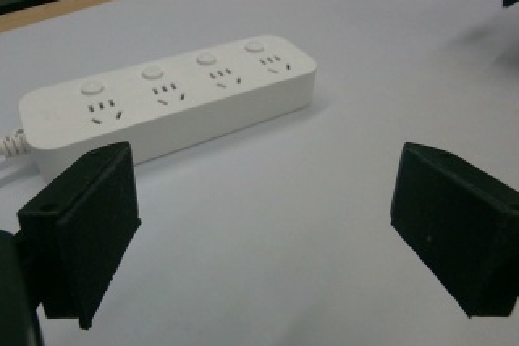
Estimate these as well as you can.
Can u tell how long the strip is
Give it in mm. No need to be exact. 193 mm.
What depth does the camera see the strip at? Give it in mm. No need to be exact. 226 mm.
